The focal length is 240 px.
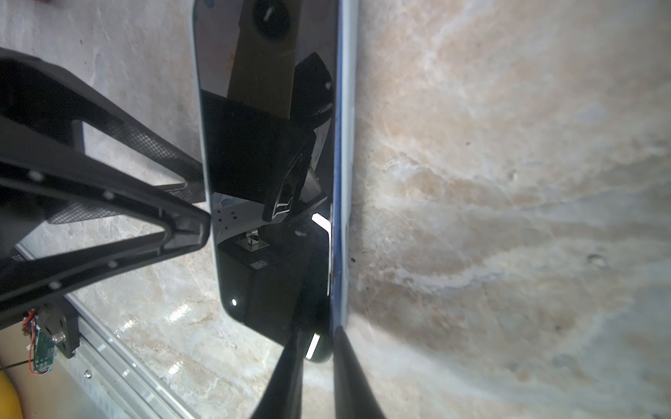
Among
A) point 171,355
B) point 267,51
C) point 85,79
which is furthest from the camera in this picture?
point 171,355

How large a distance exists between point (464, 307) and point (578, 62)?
3.09 inches

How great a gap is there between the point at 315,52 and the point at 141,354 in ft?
0.883

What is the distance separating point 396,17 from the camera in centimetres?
7.8

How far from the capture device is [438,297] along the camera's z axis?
0.093 m

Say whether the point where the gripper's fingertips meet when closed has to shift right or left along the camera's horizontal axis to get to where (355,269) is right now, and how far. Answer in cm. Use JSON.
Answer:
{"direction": "right", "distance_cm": 1.8}

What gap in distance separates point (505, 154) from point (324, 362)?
112mm

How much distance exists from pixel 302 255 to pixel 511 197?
7.9 centimetres

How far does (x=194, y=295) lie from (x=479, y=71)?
18.5cm

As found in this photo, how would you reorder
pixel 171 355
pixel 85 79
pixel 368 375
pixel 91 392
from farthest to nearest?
1. pixel 91 392
2. pixel 171 355
3. pixel 85 79
4. pixel 368 375

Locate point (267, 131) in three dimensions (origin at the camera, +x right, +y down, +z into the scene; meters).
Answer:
(-0.020, -0.030, 0.095)

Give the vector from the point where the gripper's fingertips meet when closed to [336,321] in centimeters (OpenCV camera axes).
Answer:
(1.0, -0.2, 1.4)

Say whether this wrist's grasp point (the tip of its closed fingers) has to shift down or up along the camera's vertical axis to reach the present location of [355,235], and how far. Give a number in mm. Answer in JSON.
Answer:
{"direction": "up", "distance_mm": 40}

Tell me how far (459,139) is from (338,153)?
0.136 ft

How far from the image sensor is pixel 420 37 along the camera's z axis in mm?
77

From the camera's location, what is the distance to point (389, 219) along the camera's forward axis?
0.094 m

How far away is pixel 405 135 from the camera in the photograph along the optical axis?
8.5 cm

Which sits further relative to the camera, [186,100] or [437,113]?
[186,100]

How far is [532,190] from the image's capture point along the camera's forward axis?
74 mm

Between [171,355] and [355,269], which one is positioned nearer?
[355,269]

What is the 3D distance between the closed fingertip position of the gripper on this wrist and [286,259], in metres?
0.035

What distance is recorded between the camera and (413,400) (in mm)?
108

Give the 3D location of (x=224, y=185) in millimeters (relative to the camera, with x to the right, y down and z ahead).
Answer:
(-44, -11, 110)

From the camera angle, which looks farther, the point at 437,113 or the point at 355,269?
the point at 355,269

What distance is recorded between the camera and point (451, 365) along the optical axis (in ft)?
0.318

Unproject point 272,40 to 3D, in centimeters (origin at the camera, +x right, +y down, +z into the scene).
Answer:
(-1.7, -5.9, 8.7)

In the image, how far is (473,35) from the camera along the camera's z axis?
71 mm
